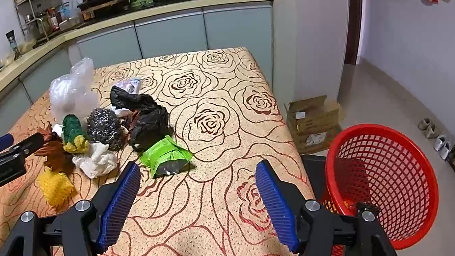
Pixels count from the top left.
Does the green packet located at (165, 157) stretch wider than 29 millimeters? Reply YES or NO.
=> YES
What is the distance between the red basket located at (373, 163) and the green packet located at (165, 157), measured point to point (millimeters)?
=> The distance of the red basket located at (373, 163) from the green packet located at (165, 157) is about 355 millimeters.
